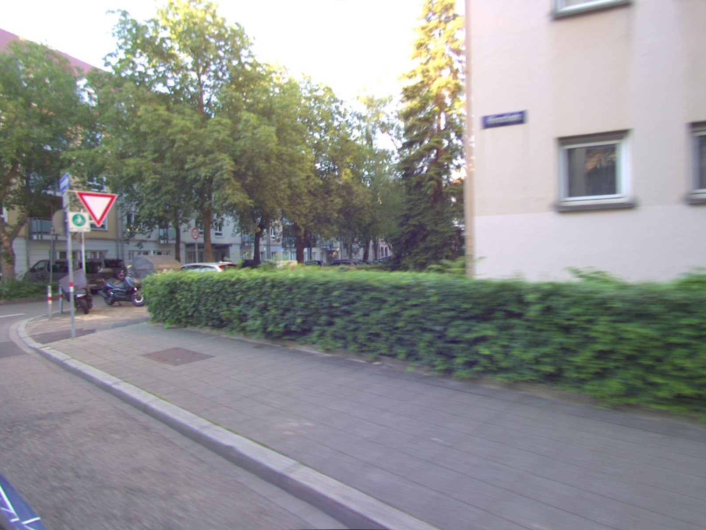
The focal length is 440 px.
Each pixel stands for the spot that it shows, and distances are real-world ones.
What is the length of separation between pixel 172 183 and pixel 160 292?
345 inches

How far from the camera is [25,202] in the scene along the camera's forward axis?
72.8ft

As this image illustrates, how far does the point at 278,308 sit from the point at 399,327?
2.47 m

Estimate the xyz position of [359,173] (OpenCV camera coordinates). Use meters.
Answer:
(0.44, -6.19, 30.81)

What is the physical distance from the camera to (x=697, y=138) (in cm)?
604

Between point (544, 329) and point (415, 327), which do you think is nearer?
point (544, 329)

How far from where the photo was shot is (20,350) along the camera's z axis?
8633 mm

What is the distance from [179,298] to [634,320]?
326 inches

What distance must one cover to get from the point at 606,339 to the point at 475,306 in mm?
1291

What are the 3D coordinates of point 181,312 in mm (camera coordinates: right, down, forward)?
(-3770, 996, 9574)

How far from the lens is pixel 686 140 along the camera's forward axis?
6013mm

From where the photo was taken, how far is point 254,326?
7541mm

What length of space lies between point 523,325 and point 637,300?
45.9 inches

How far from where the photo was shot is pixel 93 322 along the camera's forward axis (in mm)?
11568

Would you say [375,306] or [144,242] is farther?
[144,242]

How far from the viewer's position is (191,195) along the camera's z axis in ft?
59.7

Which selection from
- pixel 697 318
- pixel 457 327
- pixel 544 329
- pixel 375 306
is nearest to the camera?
pixel 697 318

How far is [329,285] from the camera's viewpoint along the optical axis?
647 centimetres

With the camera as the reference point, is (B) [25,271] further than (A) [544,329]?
Yes

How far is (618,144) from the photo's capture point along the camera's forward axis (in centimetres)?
640

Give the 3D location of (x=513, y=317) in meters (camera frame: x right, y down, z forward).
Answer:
(1.77, 0.57, 4.89)

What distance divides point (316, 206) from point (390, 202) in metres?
10.6

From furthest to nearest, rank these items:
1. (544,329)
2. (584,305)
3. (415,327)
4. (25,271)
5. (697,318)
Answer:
(25,271), (415,327), (544,329), (584,305), (697,318)
